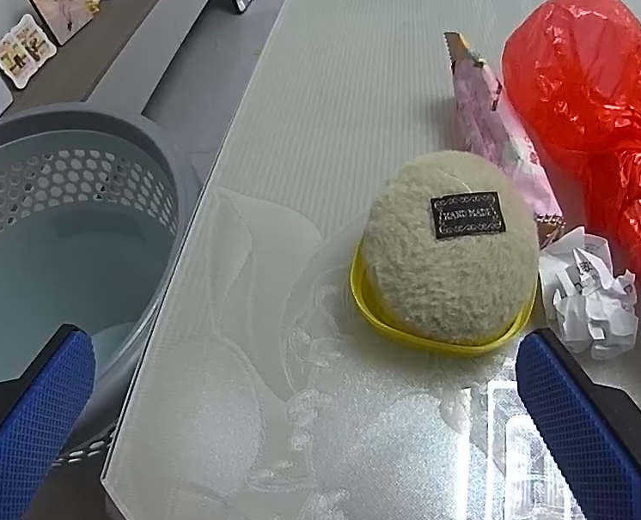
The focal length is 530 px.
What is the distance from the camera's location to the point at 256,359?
0.202m

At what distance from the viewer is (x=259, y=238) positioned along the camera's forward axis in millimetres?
239

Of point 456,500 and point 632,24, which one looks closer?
point 456,500

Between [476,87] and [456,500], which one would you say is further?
[476,87]

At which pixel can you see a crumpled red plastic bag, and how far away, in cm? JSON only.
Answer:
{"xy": [590, 116], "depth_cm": 21.5}

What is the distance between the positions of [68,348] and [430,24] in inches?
13.61

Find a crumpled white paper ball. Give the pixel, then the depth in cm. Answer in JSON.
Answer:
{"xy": [590, 296], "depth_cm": 18.0}

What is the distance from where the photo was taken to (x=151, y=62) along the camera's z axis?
122.6 centimetres

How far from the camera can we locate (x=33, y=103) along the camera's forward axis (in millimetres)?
931

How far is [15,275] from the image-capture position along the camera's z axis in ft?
1.352

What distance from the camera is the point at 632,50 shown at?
0.207 metres

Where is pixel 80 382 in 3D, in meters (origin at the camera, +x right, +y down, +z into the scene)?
(-0.051, 0.028, 0.104)

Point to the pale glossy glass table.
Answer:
(367, 21)

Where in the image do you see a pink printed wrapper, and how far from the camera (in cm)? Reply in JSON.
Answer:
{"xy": [487, 116], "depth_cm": 24.0}

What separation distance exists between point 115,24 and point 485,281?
1.240 m

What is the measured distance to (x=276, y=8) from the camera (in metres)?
1.939

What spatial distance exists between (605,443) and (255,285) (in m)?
0.167

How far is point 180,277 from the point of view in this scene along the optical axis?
227 millimetres

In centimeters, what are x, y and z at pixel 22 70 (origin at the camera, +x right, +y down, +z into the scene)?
(-65.1, -39.2, 96.2)

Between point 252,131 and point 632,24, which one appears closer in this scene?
point 632,24

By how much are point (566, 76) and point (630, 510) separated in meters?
0.204
